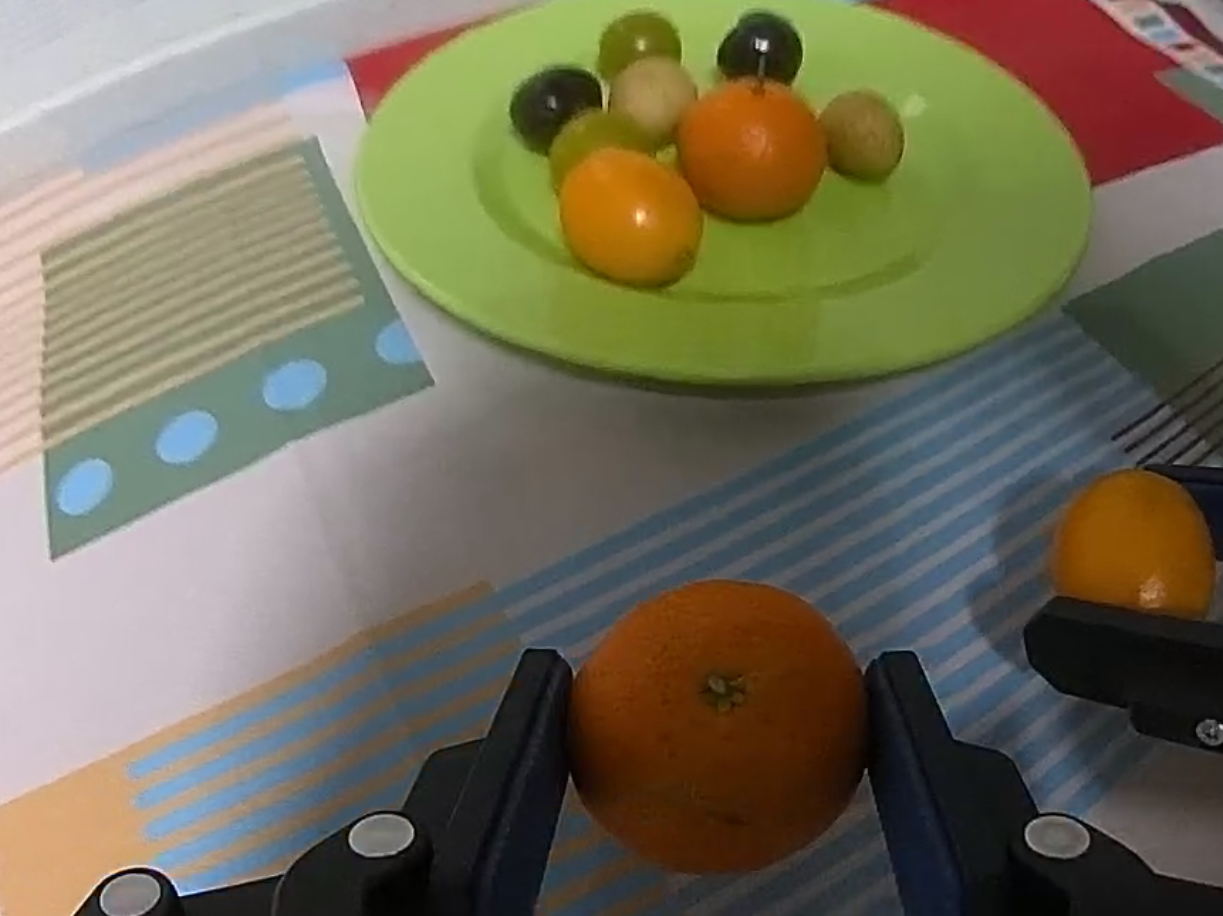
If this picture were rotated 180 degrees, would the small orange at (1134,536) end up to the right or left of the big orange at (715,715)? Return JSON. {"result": "left"}
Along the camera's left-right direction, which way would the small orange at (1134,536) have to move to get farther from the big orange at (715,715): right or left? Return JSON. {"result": "right"}
